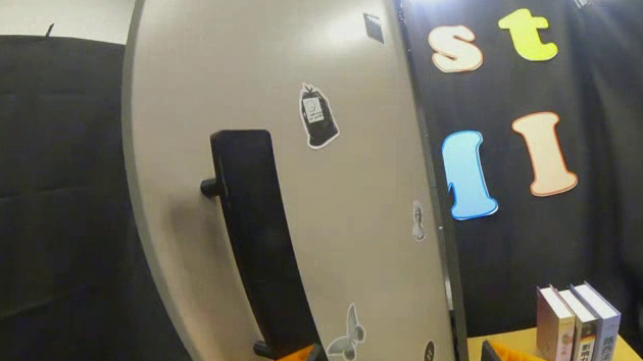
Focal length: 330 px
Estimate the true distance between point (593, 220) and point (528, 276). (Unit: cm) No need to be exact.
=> That's roughly 29cm.
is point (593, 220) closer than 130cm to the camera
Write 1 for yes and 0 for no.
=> 1
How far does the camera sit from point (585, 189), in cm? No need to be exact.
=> Point (585, 189) sits about 78cm away.
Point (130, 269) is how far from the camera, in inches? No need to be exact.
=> 40in, roughly.
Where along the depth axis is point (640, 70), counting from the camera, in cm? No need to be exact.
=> Close to 58cm.
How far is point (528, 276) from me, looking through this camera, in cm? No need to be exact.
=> Maybe 83cm.
